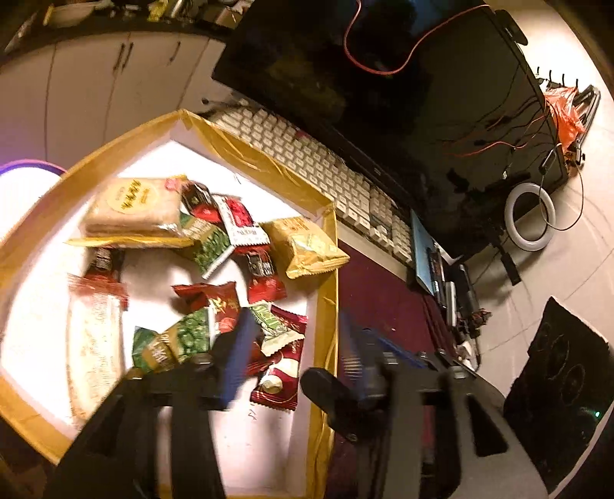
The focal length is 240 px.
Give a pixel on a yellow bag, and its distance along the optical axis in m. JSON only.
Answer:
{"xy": [311, 246], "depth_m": 0.201}

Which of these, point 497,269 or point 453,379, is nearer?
point 453,379

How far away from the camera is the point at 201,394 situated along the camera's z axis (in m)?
0.062

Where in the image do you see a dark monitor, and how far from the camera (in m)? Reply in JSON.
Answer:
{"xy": [383, 96], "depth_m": 0.309}

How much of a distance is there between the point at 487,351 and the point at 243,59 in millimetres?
748

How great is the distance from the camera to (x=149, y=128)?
0.180m

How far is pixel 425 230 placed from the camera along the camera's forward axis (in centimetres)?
49.0

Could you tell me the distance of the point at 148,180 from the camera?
15.6 centimetres

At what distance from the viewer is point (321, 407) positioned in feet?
0.298

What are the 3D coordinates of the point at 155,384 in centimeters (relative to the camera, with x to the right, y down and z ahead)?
(-5.0, 4.7, 6.4)

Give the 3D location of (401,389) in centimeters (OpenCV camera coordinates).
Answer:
(3.6, 4.6, 6.5)

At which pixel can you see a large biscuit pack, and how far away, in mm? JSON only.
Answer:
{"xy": [134, 207], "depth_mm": 125}

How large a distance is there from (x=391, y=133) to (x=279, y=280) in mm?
334

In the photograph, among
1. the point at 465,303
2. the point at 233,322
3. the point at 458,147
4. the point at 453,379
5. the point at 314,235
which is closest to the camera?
the point at 453,379

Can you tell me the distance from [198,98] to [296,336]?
1.712m

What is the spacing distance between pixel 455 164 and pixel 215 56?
5.017 ft

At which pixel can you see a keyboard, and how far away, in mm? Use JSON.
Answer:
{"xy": [326, 169], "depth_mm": 372}

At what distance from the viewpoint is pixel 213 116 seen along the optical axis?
28.7 cm

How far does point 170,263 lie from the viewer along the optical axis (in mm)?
164

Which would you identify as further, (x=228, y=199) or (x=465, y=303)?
(x=465, y=303)

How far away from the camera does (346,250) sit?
0.331 m

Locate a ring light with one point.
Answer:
[529,217]
